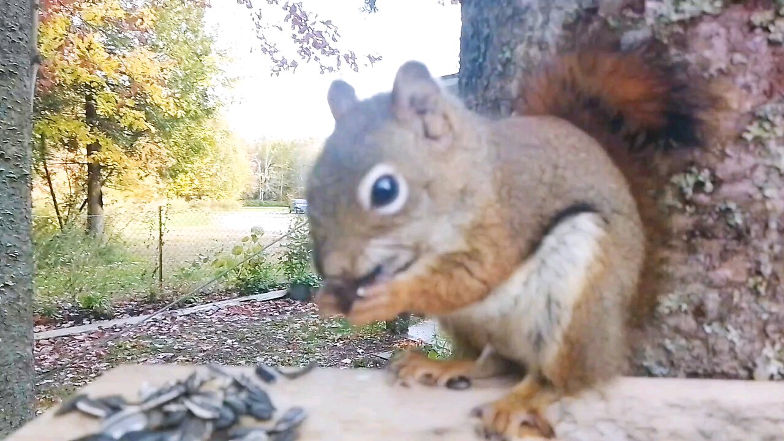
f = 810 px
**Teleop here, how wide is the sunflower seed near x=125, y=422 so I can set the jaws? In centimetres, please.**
0.6 cm

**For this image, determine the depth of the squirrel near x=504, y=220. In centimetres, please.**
21.7 cm

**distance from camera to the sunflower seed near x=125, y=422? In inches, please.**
8.5 in

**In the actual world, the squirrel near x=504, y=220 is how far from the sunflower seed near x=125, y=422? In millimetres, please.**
115 mm

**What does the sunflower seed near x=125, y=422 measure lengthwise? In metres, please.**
0.013 m

